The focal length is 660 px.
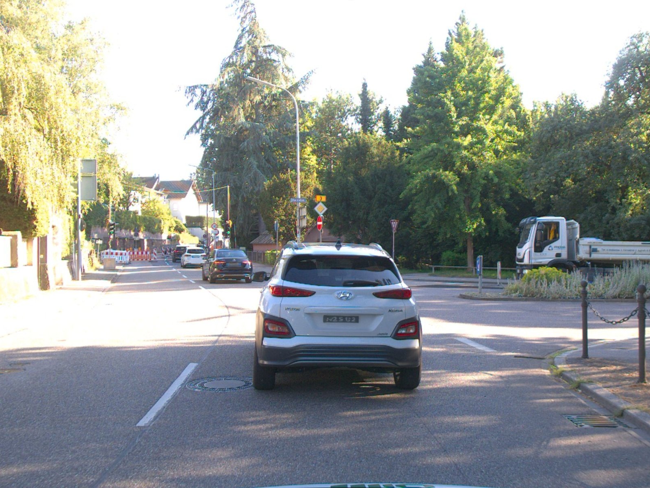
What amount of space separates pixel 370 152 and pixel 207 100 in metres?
29.2

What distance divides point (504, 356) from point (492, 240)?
38.7 meters

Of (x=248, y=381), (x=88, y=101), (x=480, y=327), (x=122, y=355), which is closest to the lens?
(x=248, y=381)

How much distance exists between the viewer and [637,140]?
33.0m

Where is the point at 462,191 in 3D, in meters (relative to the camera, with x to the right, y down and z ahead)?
(8.27, -3.00, 39.12)

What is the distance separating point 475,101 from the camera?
39451 millimetres

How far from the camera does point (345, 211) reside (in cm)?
4174

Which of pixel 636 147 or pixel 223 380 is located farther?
pixel 636 147

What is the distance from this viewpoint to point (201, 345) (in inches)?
402

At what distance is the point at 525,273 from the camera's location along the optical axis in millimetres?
22337

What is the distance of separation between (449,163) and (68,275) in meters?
23.0

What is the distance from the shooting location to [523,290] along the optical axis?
21.1 metres

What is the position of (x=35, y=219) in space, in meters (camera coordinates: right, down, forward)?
(-8.75, -0.71, 20.20)

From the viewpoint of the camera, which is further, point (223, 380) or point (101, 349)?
point (101, 349)

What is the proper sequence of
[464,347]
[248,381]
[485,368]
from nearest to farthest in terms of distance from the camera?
[248,381] < [485,368] < [464,347]

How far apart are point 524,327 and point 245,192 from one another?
52.3 meters

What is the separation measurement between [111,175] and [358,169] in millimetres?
15132

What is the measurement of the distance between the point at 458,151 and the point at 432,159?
2877mm

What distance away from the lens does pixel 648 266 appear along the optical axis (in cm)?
2138

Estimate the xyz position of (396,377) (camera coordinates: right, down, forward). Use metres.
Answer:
(0.77, 1.36, 7.04)

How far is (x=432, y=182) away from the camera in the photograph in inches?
1536

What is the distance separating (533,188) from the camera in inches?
1403

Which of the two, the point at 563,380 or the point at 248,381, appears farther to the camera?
the point at 563,380
